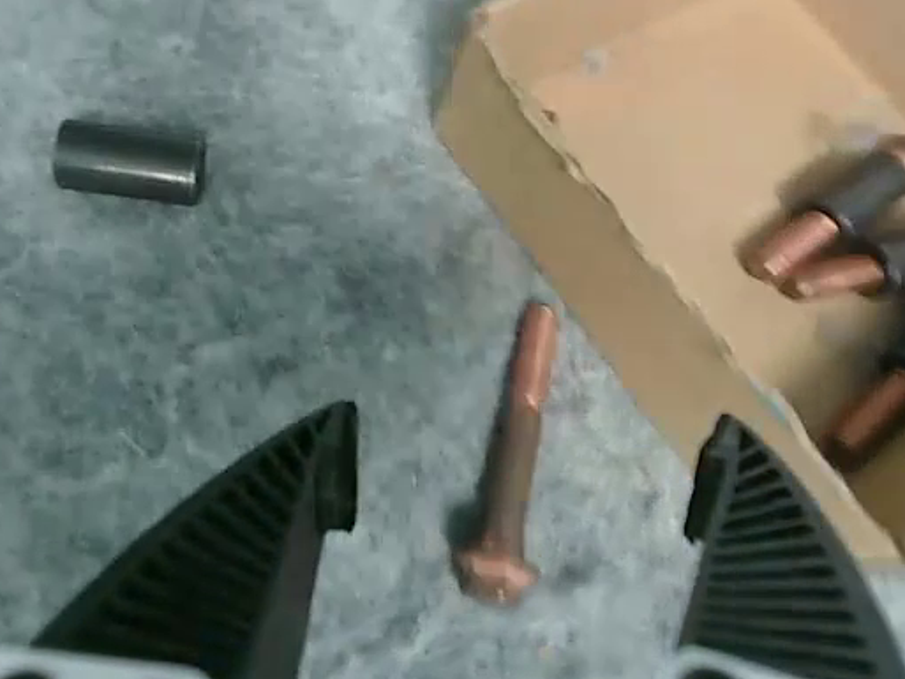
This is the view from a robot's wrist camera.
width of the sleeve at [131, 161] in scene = 1.9 cm.
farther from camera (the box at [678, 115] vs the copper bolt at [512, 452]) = The box.
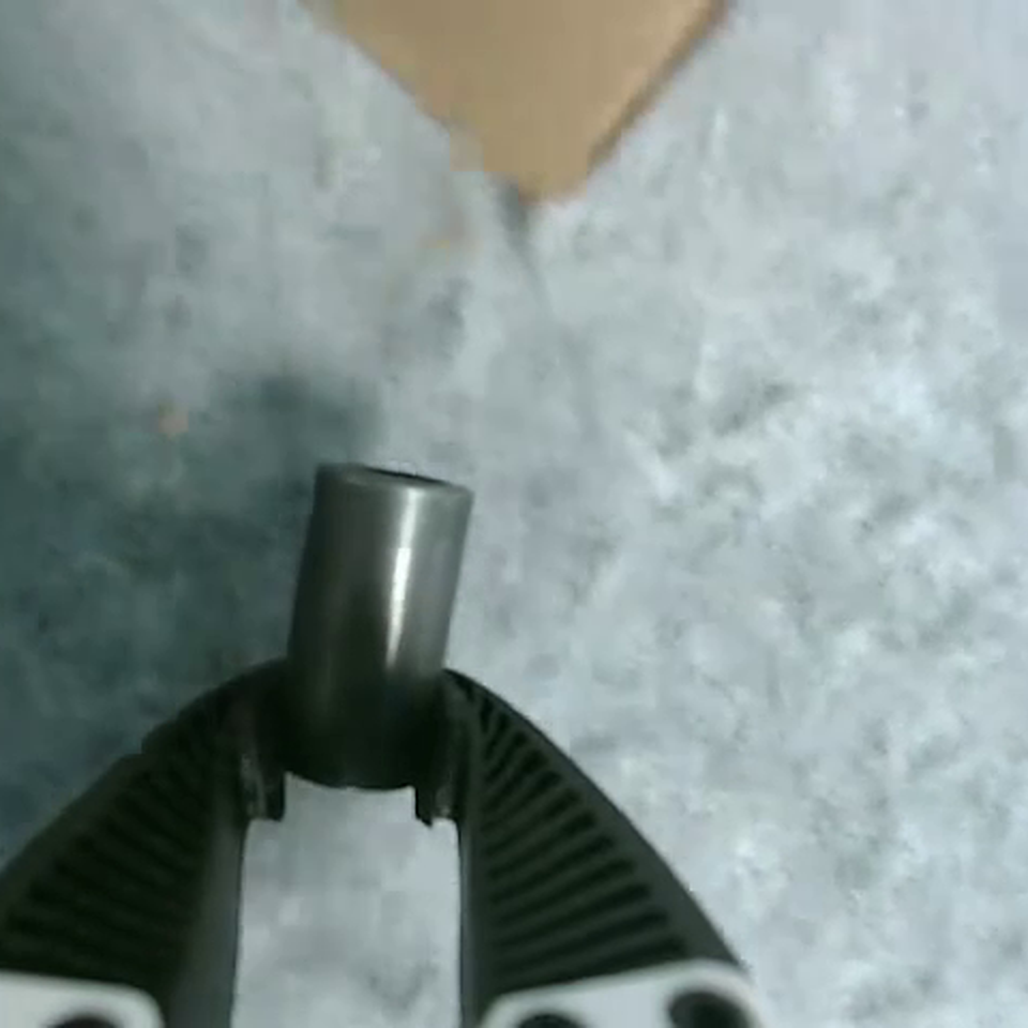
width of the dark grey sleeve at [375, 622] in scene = 1.9 cm.
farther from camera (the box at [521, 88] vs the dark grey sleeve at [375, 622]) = The box.
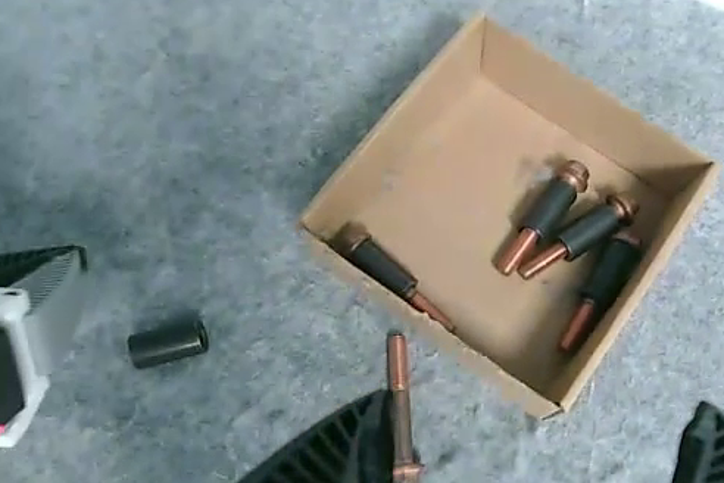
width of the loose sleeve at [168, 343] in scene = 1.9 cm.
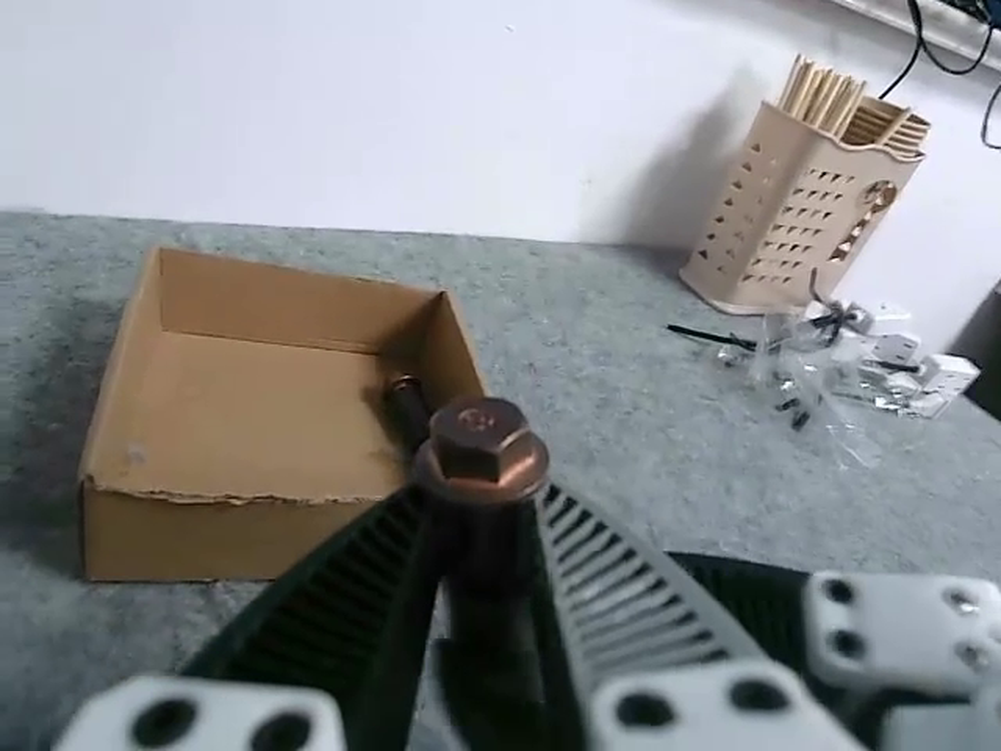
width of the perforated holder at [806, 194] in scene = 13.3 cm.
